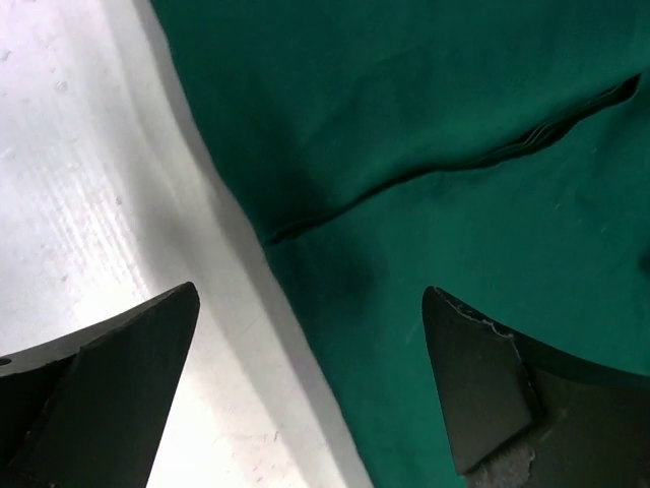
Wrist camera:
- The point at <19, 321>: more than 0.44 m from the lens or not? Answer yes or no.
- no
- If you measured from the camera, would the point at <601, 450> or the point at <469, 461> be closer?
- the point at <601, 450>
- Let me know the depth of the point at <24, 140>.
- 0.173 m
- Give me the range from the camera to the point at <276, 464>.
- 0.264 m
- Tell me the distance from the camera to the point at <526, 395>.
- 0.072 m
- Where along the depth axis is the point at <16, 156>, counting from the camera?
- 0.174 m
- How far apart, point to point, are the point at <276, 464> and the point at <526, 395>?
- 0.235 m
